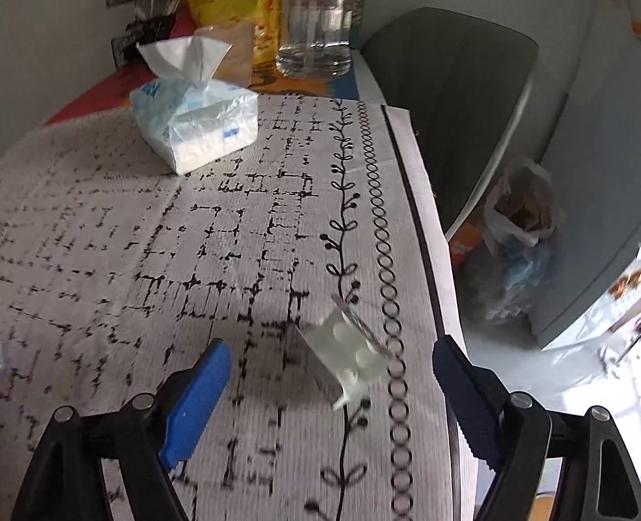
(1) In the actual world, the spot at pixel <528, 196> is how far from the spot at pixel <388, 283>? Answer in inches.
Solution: Roughly 38.6 inches
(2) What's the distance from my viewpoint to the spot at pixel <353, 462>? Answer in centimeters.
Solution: Roughly 11.6 centimeters
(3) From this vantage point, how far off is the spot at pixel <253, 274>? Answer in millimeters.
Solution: Roughly 180 millimeters
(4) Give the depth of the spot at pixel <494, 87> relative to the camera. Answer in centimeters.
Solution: Roughly 45.1 centimeters
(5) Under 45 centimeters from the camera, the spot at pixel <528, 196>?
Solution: No
